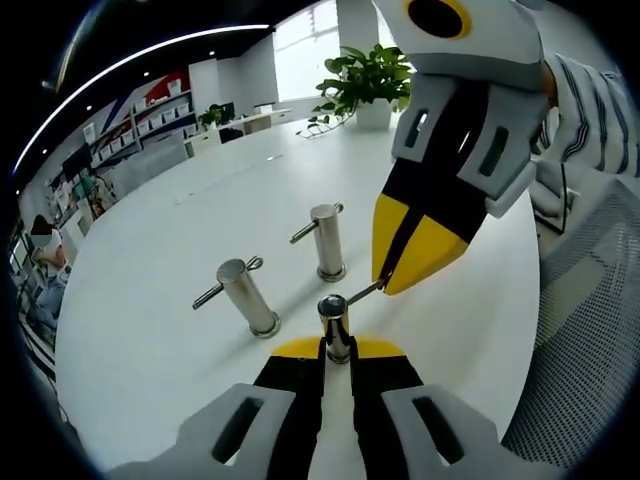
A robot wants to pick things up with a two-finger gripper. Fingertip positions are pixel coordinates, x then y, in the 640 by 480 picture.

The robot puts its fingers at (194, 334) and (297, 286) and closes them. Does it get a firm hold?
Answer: Yes

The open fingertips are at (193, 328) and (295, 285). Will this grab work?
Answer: Yes

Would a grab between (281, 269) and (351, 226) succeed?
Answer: Yes

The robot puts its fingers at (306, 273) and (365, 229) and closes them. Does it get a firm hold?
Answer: No

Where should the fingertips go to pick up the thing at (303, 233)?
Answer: [[286, 270], [348, 228]]

